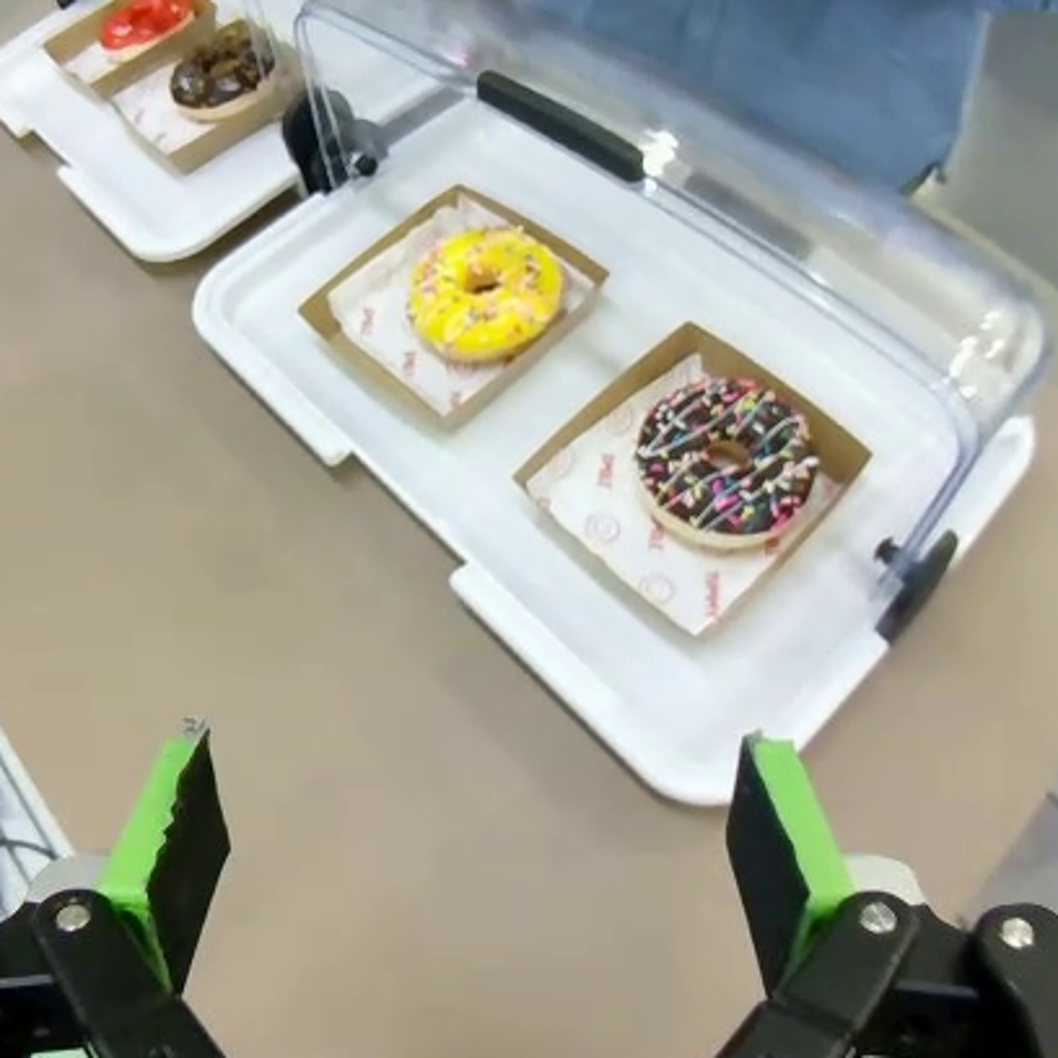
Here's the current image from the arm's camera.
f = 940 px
The width across the yellow donut at 488,286 works out to 9.1 cm.
Between the yellow donut at 488,286 and the sprinkled donut at 724,455, the one that comes first in depth is the sprinkled donut.
